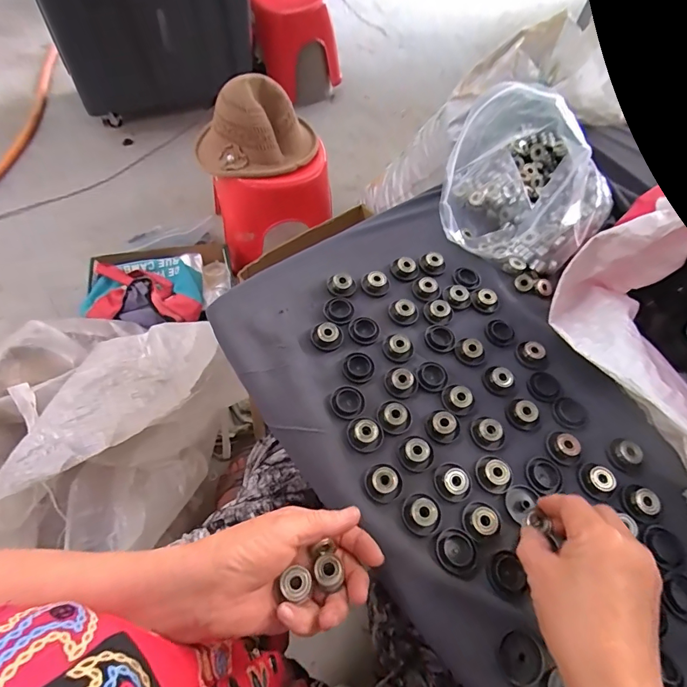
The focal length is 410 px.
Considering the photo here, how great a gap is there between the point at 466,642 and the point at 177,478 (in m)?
0.48

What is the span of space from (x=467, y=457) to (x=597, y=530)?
0.14 metres

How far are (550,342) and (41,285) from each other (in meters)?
1.12

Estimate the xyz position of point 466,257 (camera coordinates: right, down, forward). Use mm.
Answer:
(155, -107, 517)

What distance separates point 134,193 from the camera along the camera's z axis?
123.4 centimetres

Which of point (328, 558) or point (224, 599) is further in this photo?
point (328, 558)

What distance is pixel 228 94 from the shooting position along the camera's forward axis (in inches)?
34.46

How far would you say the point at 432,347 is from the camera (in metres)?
0.44

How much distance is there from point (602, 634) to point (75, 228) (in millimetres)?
1351

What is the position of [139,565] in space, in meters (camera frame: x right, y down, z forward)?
(-0.133, 0.145, 0.269)

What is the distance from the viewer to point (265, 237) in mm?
998

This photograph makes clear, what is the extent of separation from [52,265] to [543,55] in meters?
1.19

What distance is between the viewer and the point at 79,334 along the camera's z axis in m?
0.65

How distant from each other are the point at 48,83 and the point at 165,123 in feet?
1.38

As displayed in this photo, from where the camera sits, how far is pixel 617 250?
0.40m

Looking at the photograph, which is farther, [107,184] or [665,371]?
[107,184]

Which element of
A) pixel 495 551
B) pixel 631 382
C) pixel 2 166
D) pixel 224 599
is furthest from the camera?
pixel 2 166

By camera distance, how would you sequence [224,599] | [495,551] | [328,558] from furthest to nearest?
[495,551] → [328,558] → [224,599]

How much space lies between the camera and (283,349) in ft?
1.37

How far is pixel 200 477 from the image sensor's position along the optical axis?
0.66m

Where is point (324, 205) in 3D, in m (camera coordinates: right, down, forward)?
(-0.045, -0.327, 0.977)

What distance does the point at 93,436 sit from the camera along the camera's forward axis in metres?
0.46

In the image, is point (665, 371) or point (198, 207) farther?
point (198, 207)
